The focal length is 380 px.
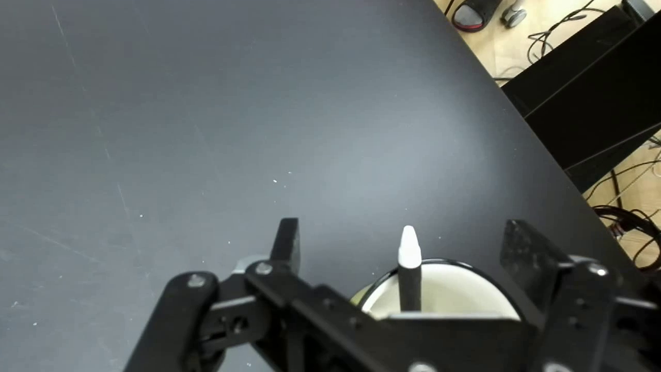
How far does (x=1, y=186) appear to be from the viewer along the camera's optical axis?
26.2 cm

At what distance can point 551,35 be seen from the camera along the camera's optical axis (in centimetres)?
130.9

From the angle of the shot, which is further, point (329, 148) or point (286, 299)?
point (329, 148)

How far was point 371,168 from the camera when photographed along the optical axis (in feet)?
0.974

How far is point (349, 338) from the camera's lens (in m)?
0.080

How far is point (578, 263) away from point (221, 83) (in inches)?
10.69

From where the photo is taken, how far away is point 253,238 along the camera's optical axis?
10.65 inches

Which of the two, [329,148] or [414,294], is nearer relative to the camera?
[414,294]

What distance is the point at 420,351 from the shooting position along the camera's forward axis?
7.5cm

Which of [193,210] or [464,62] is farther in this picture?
[464,62]

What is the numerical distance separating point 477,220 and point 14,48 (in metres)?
0.383

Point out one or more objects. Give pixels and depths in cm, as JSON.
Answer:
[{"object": "pen", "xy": [410, 284], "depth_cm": 17.6}]

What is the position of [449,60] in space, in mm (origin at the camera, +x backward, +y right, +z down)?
(-334, 103, -112)

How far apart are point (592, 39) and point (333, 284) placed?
806mm

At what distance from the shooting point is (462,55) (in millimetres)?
338

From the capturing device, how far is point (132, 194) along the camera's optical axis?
270mm

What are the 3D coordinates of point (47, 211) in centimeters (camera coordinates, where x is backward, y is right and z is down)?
(-26.1, -19.6, 1.6)

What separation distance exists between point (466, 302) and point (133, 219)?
0.223 meters
